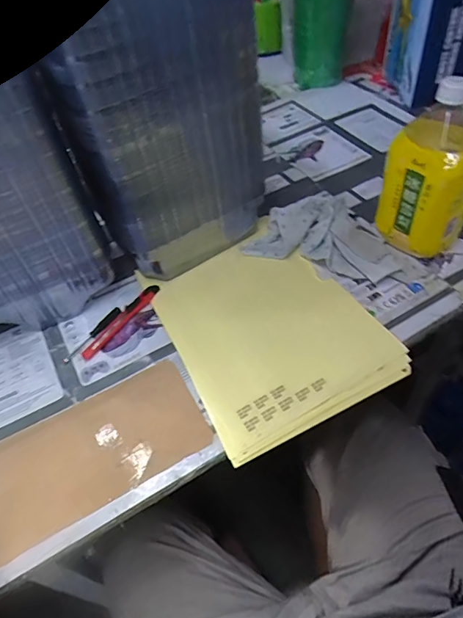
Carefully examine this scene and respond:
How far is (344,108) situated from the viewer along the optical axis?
0.827 m

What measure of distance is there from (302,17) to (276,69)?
0.221m

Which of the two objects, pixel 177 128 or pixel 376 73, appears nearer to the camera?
pixel 177 128

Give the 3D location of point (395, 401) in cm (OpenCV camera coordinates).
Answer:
(39.3, 22.1, 102.7)

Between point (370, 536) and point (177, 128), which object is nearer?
point (177, 128)

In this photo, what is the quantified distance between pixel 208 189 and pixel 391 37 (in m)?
0.627

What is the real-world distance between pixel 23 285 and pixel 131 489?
0.245m

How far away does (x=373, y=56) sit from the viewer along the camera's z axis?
37.04 inches

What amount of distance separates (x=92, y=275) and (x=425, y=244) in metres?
0.407

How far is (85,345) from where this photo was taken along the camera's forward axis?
506 mm

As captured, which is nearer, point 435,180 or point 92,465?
point 92,465

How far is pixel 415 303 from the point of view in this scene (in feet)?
1.634

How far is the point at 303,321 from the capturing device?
1.642ft

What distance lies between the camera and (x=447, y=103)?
43.4cm

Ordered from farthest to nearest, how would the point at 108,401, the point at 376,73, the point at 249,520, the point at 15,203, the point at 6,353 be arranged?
1. the point at 249,520
2. the point at 376,73
3. the point at 6,353
4. the point at 108,401
5. the point at 15,203

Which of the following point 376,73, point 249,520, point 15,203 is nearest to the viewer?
point 15,203

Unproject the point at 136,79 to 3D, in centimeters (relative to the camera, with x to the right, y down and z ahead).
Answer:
(-8.2, -19.9, 37.0)

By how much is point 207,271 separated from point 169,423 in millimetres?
208

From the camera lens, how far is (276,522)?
38.01 inches

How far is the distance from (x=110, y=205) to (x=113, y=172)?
4.4cm

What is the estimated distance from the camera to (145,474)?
405mm

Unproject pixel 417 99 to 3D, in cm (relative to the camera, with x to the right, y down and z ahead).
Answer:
(34.2, -38.6, 77.0)

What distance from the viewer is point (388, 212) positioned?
539mm
